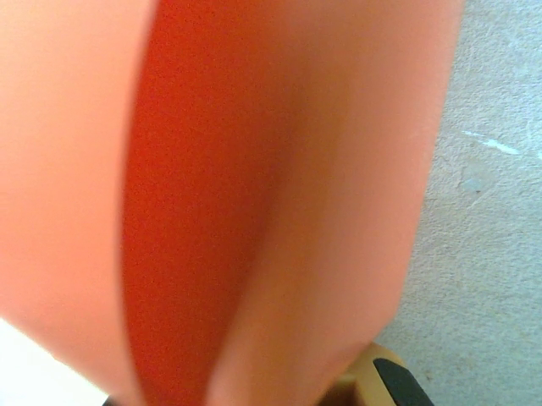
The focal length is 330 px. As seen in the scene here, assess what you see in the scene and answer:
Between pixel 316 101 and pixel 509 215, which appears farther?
pixel 316 101

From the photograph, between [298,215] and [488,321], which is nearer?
[488,321]

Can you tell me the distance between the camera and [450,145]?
0.079 meters

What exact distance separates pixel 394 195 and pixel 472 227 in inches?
0.74

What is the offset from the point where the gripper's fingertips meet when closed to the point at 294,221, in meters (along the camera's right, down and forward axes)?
(0.007, -0.028, 0.002)

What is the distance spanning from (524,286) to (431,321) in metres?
0.021

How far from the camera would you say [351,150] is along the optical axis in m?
0.089

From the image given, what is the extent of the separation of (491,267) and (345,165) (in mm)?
41

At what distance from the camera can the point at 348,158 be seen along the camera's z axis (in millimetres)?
89

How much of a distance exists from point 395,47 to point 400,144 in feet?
0.084

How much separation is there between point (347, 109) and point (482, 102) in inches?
1.23

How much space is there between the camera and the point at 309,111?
94 mm

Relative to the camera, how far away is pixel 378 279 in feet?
0.278

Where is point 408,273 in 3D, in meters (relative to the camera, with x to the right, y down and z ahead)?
(0.034, 0.018, 0.082)

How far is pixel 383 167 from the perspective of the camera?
86 millimetres

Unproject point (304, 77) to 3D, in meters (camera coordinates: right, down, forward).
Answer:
(0.010, -0.035, 0.095)

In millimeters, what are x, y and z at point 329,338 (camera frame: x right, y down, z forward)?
(14, 31, 75)

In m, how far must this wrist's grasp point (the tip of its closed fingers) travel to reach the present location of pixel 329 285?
0.020

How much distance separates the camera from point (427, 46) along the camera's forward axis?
8.4 centimetres

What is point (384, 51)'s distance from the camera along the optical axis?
87mm

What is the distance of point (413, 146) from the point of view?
0.276 ft

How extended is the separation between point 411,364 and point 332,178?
0.050 m
